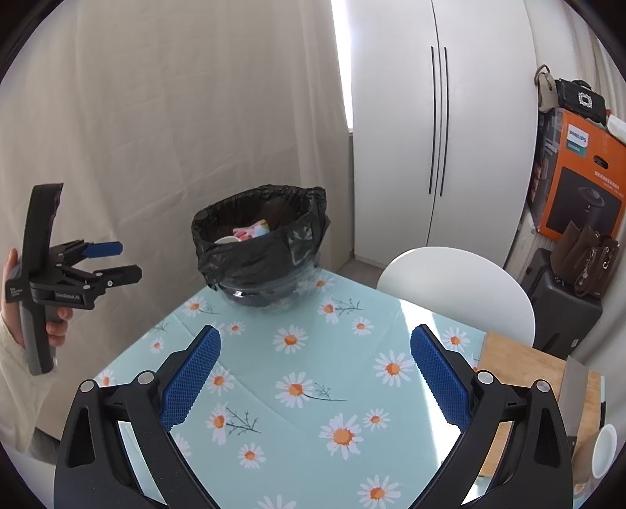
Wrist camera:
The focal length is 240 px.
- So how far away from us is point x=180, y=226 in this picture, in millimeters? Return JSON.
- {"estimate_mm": 644}
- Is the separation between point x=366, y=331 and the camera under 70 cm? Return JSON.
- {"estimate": true}
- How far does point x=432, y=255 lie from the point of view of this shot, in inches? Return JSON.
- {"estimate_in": 18.8}
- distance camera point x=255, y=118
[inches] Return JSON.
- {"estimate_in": 28.3}
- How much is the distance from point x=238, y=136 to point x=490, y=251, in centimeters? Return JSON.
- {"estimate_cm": 131.2}
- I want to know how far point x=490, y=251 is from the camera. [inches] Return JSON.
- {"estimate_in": 41.3}
